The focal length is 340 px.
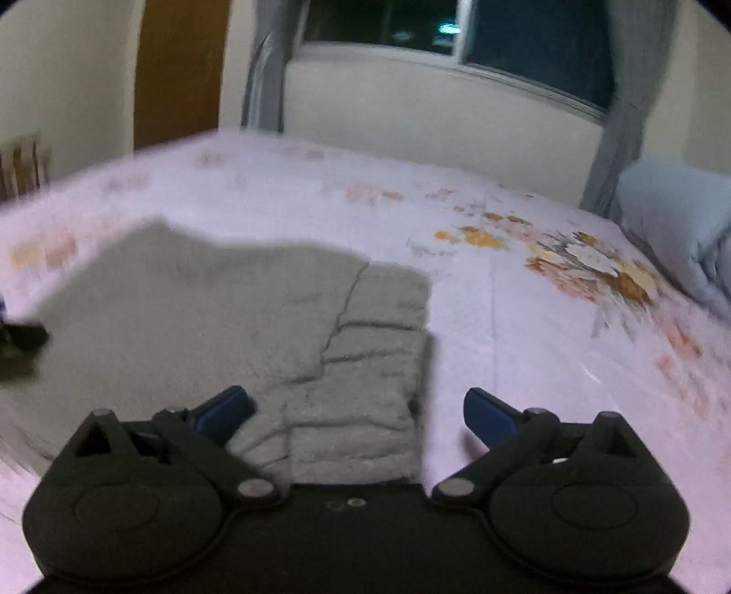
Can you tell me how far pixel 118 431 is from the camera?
0.067 meters

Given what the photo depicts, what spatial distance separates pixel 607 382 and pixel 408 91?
148.8cm

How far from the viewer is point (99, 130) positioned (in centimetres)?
150.3

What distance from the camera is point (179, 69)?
1.423 meters

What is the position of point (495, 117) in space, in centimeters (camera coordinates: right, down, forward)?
(59.5, -86.1, 123.3)

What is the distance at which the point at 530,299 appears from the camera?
0.334 meters

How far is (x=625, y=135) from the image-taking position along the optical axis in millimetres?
972

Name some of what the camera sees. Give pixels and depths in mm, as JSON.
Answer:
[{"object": "pants", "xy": [238, 320], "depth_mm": 181}]

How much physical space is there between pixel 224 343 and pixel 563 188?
5.299 feet

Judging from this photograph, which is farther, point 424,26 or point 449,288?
point 424,26

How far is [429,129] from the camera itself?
4.409ft

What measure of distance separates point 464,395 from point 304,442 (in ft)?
0.448

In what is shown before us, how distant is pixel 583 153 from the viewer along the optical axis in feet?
3.855

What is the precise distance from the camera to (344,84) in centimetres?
133.7

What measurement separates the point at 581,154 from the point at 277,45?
149.5 cm

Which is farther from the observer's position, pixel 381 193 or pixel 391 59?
pixel 391 59

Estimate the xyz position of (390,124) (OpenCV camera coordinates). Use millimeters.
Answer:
(137, -857, 1380)

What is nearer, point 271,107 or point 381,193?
point 381,193
